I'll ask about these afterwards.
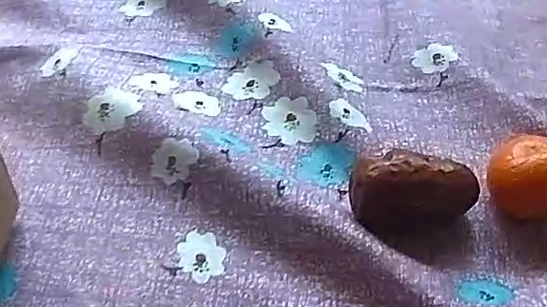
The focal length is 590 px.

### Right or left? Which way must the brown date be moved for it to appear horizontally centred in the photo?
Left.

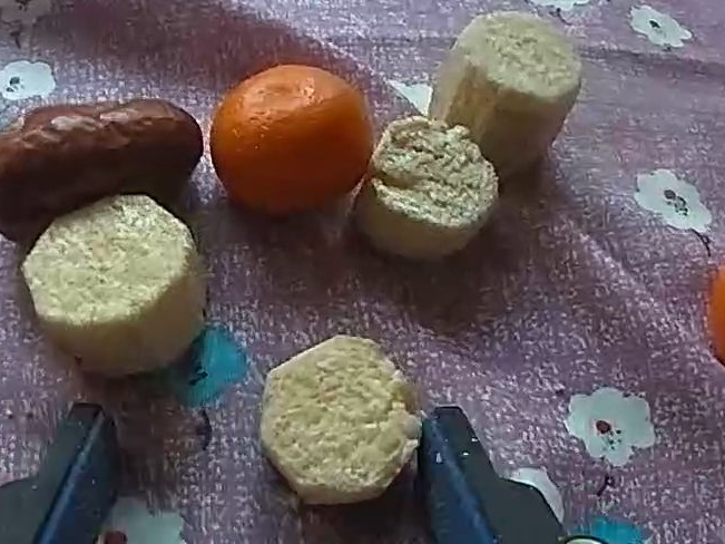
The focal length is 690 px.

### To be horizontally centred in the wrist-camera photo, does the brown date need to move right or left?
Right.

